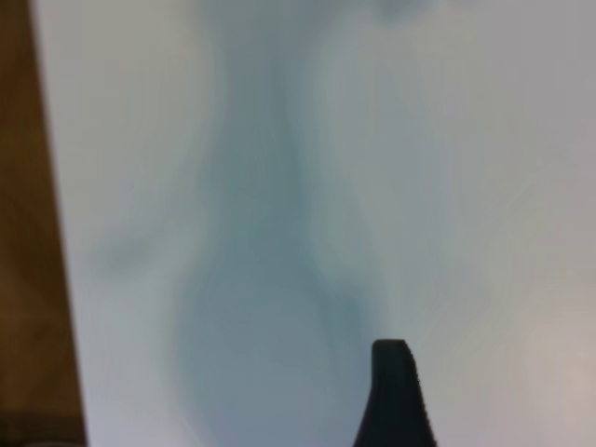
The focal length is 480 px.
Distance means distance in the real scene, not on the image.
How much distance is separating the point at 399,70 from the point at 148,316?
22.5 cm

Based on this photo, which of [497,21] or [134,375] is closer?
[497,21]

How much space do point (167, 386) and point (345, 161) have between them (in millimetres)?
206

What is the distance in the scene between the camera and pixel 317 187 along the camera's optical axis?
27.9 centimetres

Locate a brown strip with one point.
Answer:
[24,234]

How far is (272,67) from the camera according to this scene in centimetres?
26.3

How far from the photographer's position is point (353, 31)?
0.250m

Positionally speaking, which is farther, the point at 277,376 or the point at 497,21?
the point at 277,376

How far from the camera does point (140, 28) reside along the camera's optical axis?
270 mm

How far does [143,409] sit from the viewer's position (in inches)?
13.79

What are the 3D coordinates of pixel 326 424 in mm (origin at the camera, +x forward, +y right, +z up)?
(324, 15, -143)

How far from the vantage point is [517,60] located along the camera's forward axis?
9.43 inches

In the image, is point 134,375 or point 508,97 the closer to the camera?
point 508,97

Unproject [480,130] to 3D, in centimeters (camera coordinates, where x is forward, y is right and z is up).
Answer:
(25.2, 9.2, 4.2)

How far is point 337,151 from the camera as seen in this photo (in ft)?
0.886

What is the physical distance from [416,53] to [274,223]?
0.124 metres

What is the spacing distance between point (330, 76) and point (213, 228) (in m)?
0.116

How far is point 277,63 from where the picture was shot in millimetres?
262
